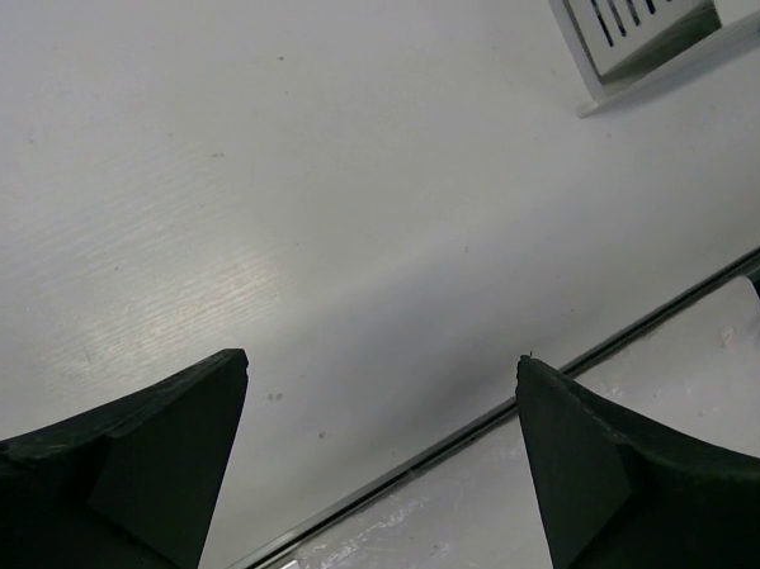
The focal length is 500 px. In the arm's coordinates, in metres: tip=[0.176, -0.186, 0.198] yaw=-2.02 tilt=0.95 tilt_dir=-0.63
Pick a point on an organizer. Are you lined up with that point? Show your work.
Organizer: pixel (627, 38)
Spot straight below the gripper: (324, 345)
Offset right in the picture ≈ 0.182 m
Offset up in the picture ≈ 0.196 m
Picture right, in the arm's axes = (cos(yaw), sin(yaw)) = (cos(-2.02), sin(-2.02)) = (-0.434, -0.901)
Picture up, in the arm's axes = (-sin(yaw), cos(yaw)) = (0.901, -0.434)
Move = offset right × picture right + offset up × picture up = 0.182 × (-0.434, -0.901) + 0.196 × (0.901, -0.434) = (0.098, -0.249) m
Goal = tip + move = (0.176, -0.186) + (0.098, -0.249) = (0.274, -0.435) m
Distance to move = √(0.098² + (-0.249)²) = 0.268 m
Lined up (within 0.02 m)? 0.268 ≥ 0.02, so no
